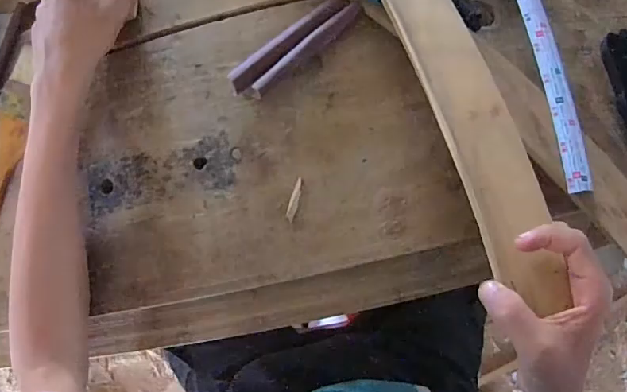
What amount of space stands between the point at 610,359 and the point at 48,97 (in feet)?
4.39

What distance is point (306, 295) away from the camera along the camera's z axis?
336 mm

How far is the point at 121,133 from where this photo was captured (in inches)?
13.58

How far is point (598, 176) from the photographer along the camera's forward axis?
0.986ft

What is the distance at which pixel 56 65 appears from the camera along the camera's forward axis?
0.29 m

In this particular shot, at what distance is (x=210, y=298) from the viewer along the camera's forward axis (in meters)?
0.33

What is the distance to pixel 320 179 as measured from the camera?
13.12 inches

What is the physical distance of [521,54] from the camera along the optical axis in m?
0.34

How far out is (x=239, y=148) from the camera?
1.115ft

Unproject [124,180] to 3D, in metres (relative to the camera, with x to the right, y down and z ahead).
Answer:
(-0.137, -0.013, 0.339)

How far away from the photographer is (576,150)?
30.0cm

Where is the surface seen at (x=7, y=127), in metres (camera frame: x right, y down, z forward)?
(-0.245, -0.059, 0.338)

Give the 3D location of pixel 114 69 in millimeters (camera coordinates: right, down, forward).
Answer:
(-154, -102, 355)
